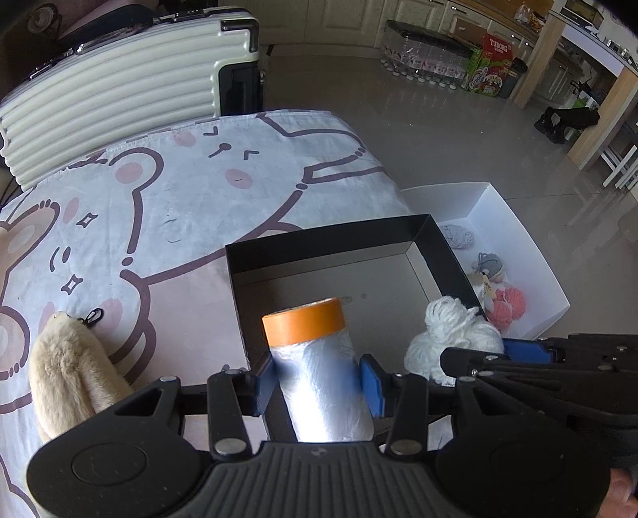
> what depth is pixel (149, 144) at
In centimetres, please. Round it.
Approx. 37cm
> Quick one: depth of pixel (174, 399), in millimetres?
Approx. 79mm
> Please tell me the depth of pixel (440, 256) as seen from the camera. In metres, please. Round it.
Approx. 0.28m
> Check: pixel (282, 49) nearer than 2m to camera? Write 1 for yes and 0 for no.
1
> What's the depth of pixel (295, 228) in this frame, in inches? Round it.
Approx. 13in
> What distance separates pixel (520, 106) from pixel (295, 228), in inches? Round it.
Approx. 74in
